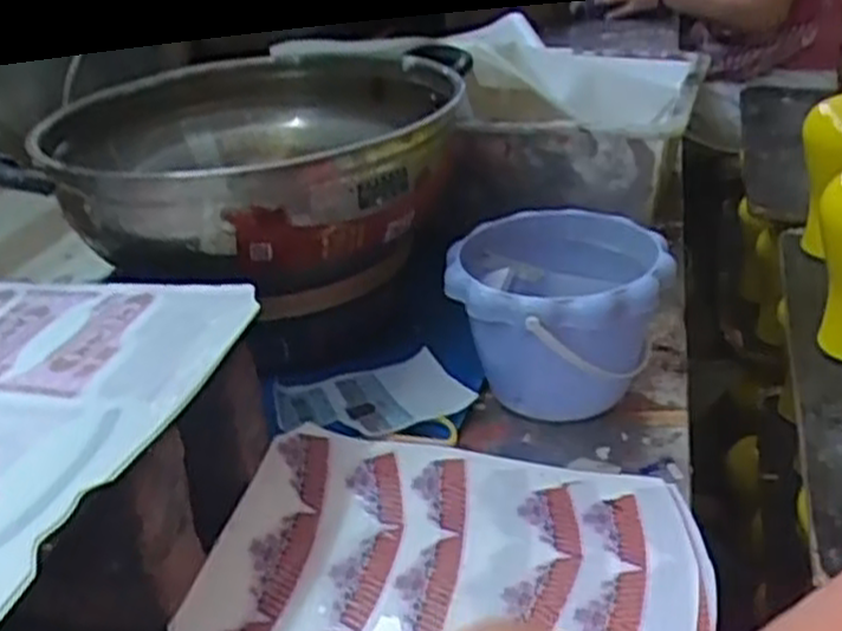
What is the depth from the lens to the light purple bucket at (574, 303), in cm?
64.4
